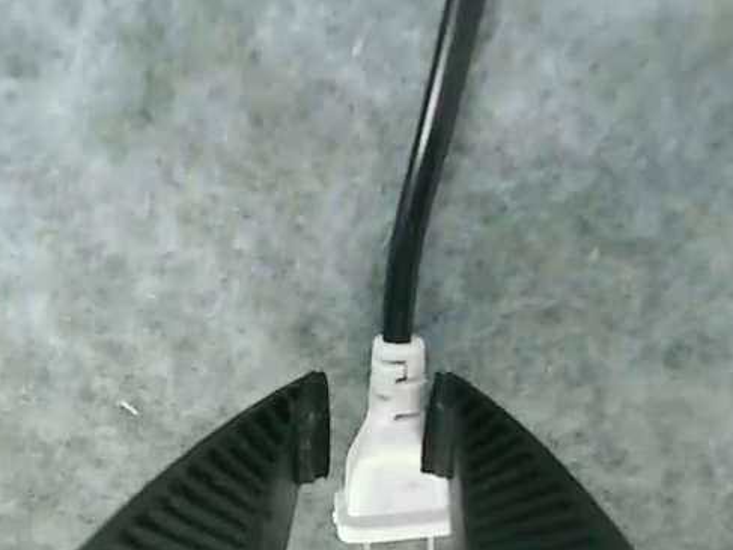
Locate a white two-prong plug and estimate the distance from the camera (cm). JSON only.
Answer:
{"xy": [398, 457], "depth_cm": 12.5}

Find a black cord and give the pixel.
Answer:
[435, 124]

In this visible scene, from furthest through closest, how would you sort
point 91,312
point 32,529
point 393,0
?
point 32,529
point 91,312
point 393,0

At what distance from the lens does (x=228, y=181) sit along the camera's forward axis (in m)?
0.118

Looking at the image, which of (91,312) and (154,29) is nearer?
(154,29)

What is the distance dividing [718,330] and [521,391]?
0.125 feet

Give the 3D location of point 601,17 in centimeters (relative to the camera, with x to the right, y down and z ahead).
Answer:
(3.6, -3.9, 10.5)

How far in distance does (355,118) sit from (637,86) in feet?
0.148

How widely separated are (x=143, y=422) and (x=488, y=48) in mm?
100

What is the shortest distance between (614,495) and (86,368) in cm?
11.4

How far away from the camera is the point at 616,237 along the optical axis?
12.1 centimetres

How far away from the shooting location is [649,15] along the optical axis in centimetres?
10.5

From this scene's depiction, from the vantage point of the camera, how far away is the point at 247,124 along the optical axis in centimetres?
11.4

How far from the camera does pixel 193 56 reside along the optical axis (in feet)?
0.359

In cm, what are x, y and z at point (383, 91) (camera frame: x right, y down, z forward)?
(0.3, -3.0, 11.1)

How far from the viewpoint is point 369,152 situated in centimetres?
11.5

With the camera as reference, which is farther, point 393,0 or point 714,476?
point 714,476

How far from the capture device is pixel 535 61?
0.108 m

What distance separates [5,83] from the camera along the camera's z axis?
11.2 cm
